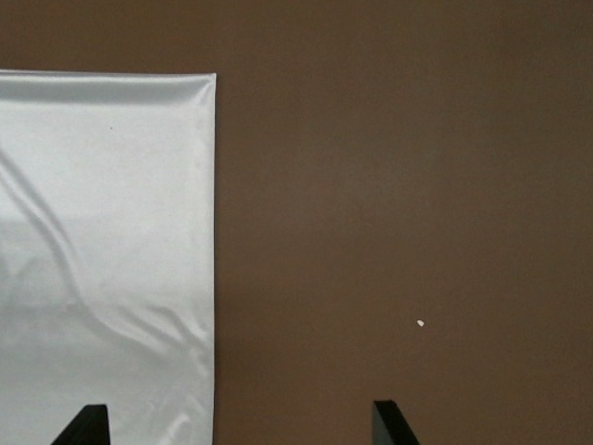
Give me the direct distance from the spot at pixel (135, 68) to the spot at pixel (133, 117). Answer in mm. around 69 mm
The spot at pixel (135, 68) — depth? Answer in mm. around 636 mm
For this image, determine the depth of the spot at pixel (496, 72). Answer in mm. around 674 mm
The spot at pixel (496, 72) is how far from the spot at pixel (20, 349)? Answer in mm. around 802 mm
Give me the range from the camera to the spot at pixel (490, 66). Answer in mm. around 673 mm
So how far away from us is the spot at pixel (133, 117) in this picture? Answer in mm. around 633 mm
